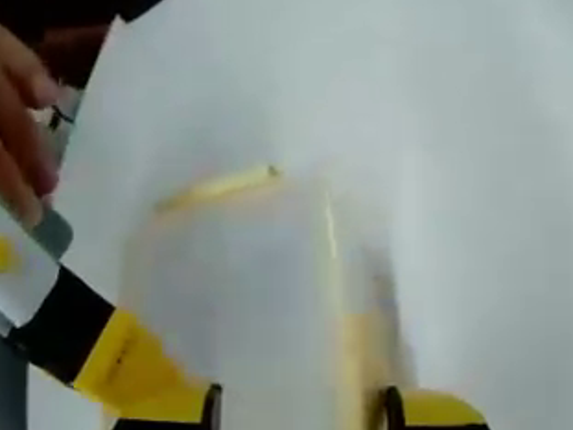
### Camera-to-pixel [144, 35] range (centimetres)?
Roughly 40.4 centimeters

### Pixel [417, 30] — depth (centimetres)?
Roughly 23.1 centimeters

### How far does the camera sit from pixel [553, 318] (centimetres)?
Roughly 14.2 centimeters

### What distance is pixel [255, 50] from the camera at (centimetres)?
Roughly 29.4 centimeters

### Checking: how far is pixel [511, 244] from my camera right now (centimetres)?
Roughly 16.3 centimeters

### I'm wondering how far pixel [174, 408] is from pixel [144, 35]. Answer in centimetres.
Roughly 43.1 centimeters

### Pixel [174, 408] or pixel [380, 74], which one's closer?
Pixel [174, 408]

